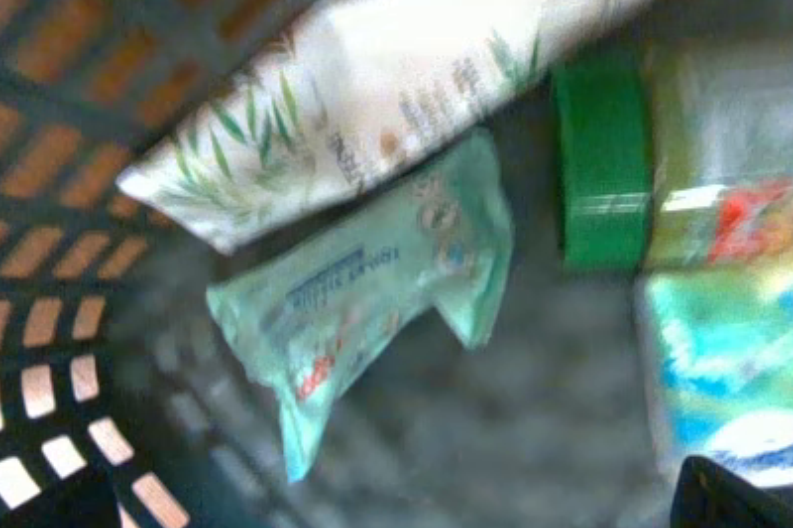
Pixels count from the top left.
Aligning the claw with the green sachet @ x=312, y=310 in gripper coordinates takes 3 cm to the left and 4 cm down.
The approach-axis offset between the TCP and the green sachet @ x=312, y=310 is 12 cm.
